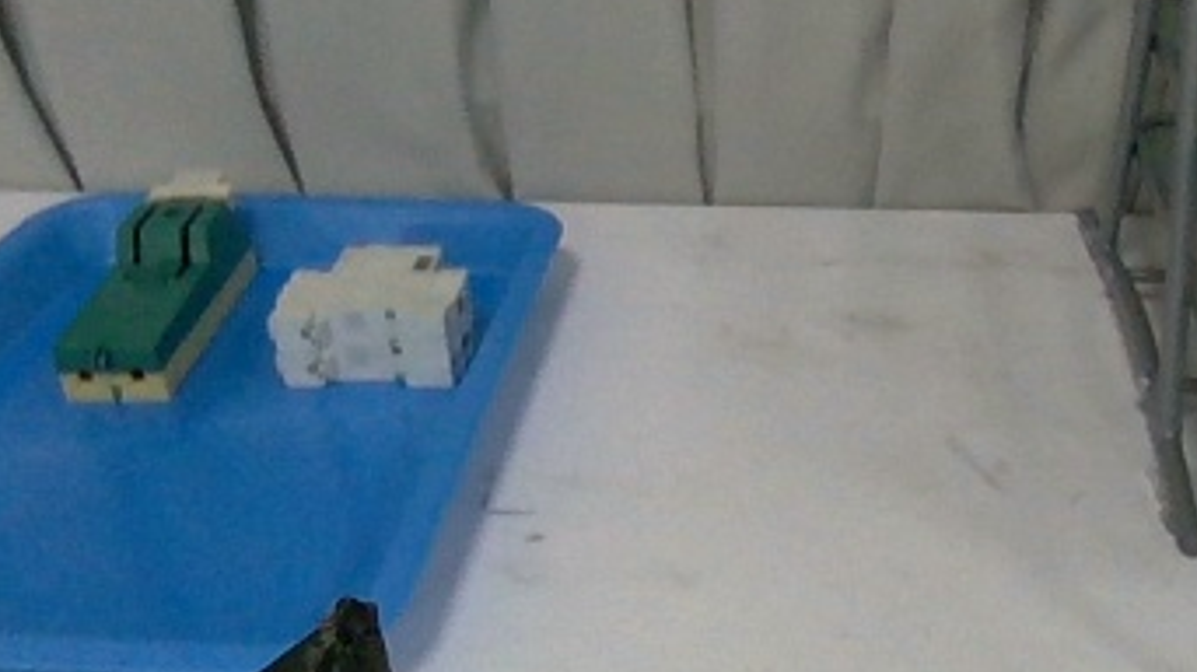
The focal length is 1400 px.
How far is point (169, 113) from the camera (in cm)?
73.1
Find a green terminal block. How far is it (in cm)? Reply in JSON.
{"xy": [131, 344], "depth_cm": 59.4}
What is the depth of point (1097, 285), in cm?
70.0
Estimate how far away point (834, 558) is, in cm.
51.8
